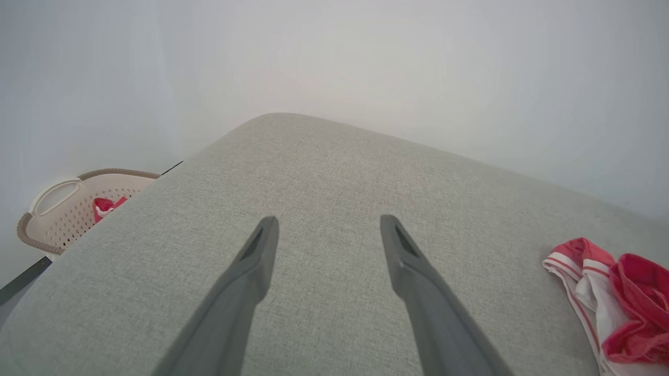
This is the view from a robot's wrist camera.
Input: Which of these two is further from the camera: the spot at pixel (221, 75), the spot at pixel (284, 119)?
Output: spot at pixel (221, 75)
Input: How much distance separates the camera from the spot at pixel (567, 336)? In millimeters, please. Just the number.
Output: 201
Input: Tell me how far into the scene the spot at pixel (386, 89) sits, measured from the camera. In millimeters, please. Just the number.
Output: 587
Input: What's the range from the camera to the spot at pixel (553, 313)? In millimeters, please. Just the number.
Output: 214
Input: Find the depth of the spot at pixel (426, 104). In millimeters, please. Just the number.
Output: 586
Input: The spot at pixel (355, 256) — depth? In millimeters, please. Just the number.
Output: 240
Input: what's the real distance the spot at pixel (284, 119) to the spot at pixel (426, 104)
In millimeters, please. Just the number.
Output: 333
